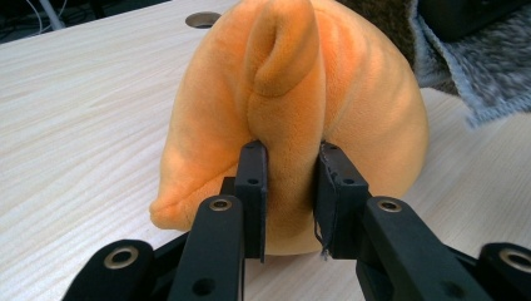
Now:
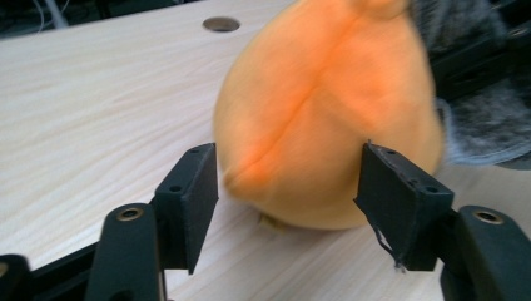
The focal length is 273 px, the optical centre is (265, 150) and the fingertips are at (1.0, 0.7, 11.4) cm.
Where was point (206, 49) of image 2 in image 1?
[187, 47]
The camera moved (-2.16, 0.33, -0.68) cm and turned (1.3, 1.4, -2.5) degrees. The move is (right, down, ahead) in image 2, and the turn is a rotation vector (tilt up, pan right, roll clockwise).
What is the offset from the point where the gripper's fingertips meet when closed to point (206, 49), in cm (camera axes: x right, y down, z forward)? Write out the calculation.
Same point in image 1: (187, 47)
Lens distortion: small
Without the rotation = (187, 47) rotated by (-1.3, -1.4, 2.5) degrees = (185, 50)
Shift in x = 185 - 206 = -21 px
Pixels from centre = 185 - 265 = -80 px
Depth = (focal length * move right - pixels from centre * move ahead) / shift = (273 * (-2.16) - (-80) * (-0.68)) / (-21) = (-589.68 - 54.4) / (-21) = -644.08 / (-21) = 30.7 cm
Right of the camera ≈ -6.8 cm
Down from the camera ≈ -11.4 cm
From the fingertips = (right, down, depth) - fingertips = (-6.8, -11.4, 30.7) - (1.0, 0.7, 11.4) = (-7.8, -12.1, 19.3) cm
If I closed now, would that point be between the fingertips? no
